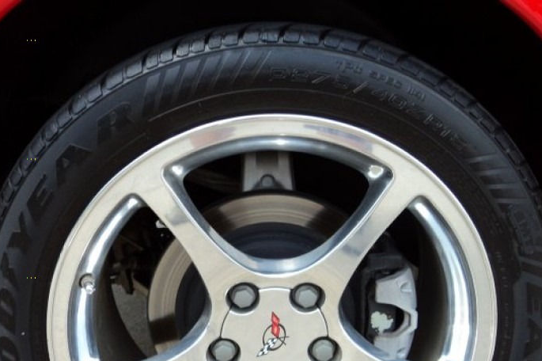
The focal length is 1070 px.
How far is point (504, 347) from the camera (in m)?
1.25
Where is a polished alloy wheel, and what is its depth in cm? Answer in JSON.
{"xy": [277, 323], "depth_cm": 124.0}
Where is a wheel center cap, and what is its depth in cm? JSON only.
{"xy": [274, 335], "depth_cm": 124.7}
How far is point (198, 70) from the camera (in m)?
1.15
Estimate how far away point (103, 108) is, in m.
1.15
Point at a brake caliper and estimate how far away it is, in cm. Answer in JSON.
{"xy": [389, 302], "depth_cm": 132.5}
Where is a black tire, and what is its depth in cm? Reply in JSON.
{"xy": [320, 97], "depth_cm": 115.3}
